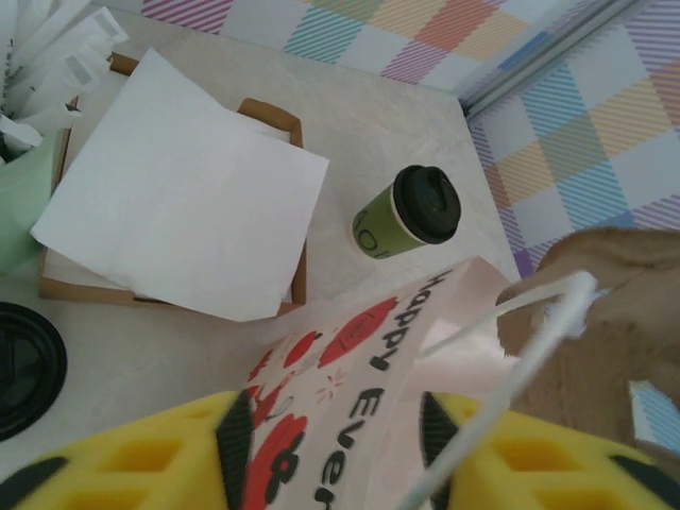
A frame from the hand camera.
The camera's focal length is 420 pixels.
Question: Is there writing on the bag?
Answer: Yes, there is

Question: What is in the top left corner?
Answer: White paper-wrapped items, probably straws

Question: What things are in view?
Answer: Paper bag, lidded cup, white paper, cardboard tray, straws, yellow gripper fingers

Question: Of the two, the black lid at (409, 213) and the point at (80, 290), which is closest to the camera?
Answer: Weighing the black lid at (409, 213) against the point at (80, 290) for camera distance, the nearer is the point at (80, 290).

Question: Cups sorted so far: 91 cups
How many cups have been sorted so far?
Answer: 91 cups

